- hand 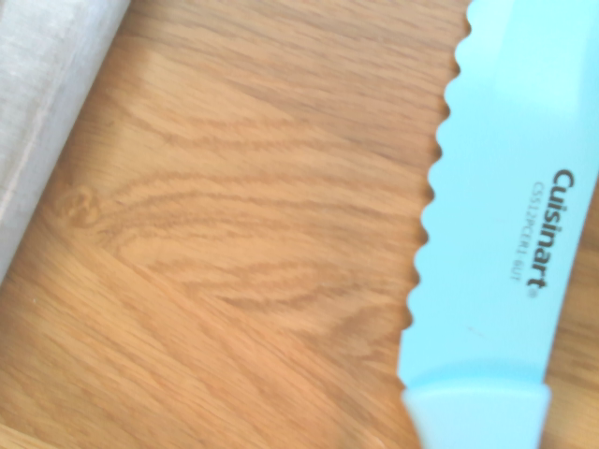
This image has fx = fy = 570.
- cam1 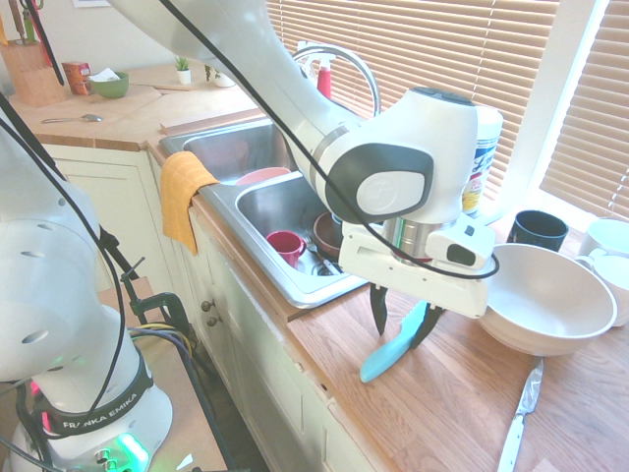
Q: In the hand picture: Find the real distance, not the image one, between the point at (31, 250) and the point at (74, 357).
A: Roughly 2.8 centimetres.
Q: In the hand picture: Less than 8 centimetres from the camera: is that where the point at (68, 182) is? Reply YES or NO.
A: NO
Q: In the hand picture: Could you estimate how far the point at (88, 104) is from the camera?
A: 13.4 centimetres or so.
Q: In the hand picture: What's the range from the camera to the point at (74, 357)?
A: Depth: 13.6 centimetres.
